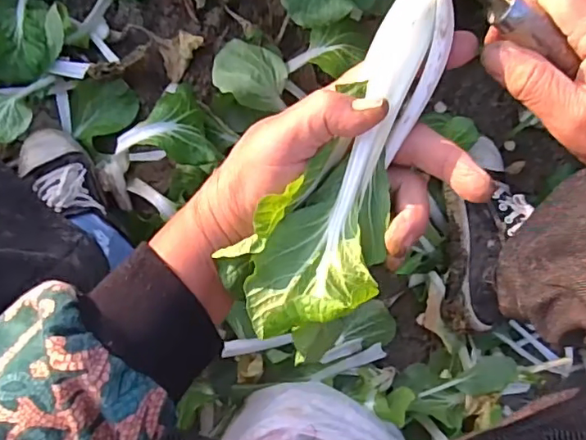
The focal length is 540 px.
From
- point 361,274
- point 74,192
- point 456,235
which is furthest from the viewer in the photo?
point 456,235

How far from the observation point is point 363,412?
55.6 centimetres

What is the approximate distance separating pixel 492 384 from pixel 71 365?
0.589 meters

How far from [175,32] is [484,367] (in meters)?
0.585

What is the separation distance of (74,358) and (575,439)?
1.043 feet

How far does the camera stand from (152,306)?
26.8 centimetres

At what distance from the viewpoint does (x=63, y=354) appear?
9.72 inches

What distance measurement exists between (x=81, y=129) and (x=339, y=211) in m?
0.512

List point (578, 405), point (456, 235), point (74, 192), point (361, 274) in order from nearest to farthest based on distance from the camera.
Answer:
point (361, 274)
point (578, 405)
point (74, 192)
point (456, 235)

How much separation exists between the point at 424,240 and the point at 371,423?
0.769 feet

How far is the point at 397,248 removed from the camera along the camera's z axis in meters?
0.259

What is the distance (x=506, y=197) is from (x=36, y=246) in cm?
50.8

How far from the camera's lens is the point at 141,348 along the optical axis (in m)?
0.270

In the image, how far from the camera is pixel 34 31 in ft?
2.122

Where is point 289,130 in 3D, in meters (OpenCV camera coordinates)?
(-0.001, -0.041, 0.253)

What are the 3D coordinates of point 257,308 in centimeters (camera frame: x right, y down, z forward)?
(-1.7, 4.4, 27.2)

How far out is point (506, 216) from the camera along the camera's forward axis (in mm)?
628

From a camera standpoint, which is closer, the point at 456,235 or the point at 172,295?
the point at 172,295

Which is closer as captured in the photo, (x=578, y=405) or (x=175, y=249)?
(x=175, y=249)

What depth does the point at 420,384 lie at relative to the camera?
0.688 meters

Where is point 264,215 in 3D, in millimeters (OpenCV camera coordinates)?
(-13, -2, 260)

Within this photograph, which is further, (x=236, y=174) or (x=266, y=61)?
(x=266, y=61)

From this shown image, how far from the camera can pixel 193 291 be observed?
0.922 feet
